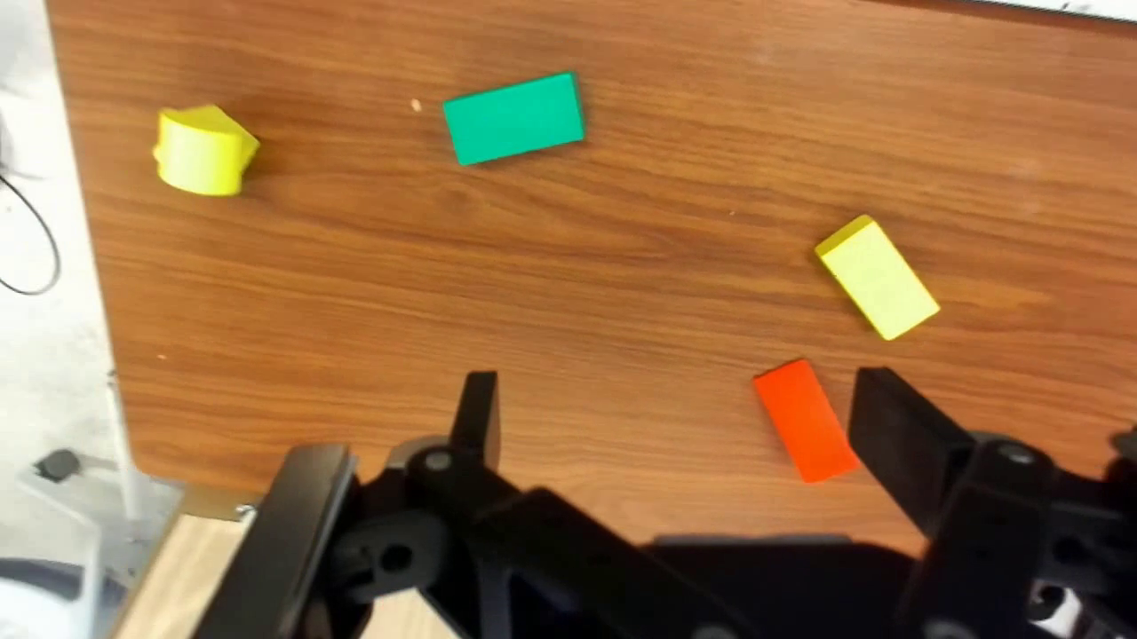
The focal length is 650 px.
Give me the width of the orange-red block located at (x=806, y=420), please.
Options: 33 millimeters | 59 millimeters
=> 33 millimeters
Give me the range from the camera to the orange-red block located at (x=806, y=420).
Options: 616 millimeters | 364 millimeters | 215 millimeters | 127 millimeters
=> 364 millimeters
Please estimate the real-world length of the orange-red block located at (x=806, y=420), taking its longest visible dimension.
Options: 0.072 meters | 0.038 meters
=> 0.072 meters
